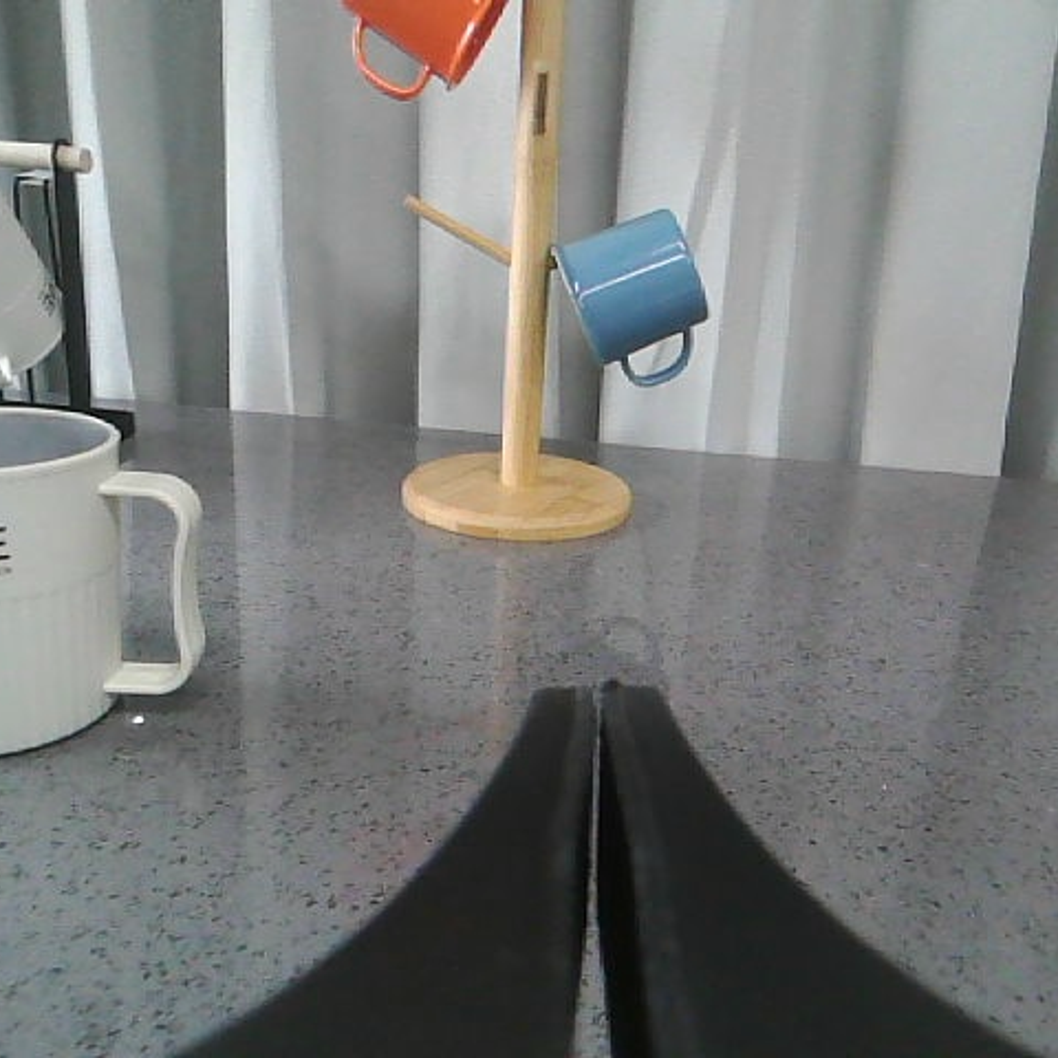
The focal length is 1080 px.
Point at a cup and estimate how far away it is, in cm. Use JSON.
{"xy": [9, 655], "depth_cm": 34.1}
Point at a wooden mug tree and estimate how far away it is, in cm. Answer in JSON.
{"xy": [514, 494], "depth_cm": 60.3}
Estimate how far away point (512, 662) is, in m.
0.44
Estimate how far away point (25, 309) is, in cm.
58.3
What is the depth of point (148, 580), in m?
0.49
